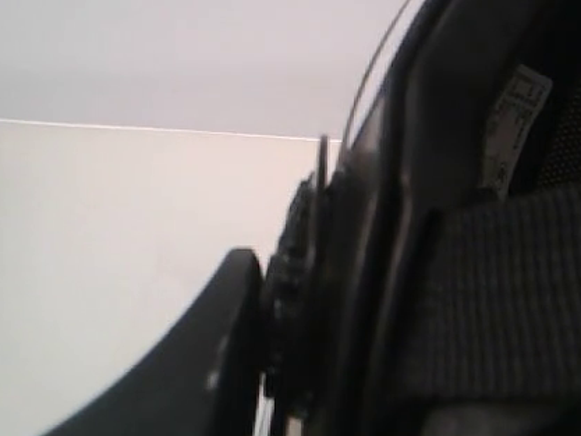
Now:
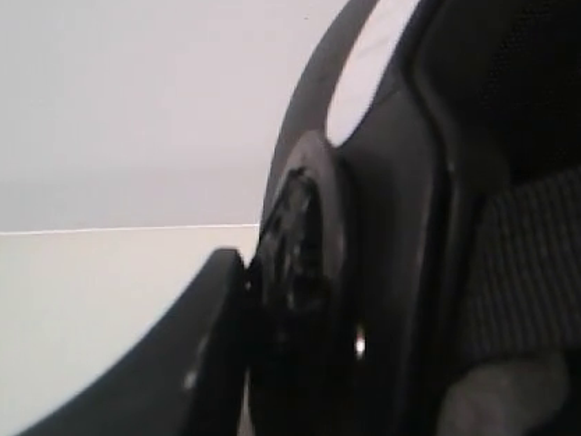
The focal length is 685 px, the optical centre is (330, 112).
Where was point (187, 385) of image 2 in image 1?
on the gripper
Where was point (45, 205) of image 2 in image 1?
[105, 103]
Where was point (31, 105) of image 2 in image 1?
out of view
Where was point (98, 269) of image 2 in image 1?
[157, 173]
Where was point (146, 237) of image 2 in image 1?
[208, 145]
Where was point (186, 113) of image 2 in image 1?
[266, 17]
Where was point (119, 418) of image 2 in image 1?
on the gripper
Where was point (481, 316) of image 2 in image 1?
on the gripper
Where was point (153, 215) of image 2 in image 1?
[217, 123]
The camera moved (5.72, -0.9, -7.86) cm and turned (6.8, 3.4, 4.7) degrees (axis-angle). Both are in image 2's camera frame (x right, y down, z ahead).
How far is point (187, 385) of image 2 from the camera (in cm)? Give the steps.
Match in image 1: it moves with the camera, so can't triangulate
Estimated depth ≈ 7.5 cm
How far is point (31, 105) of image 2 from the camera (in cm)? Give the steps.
Match in image 1: out of view, so can't triangulate
Estimated depth ≈ 95.4 cm
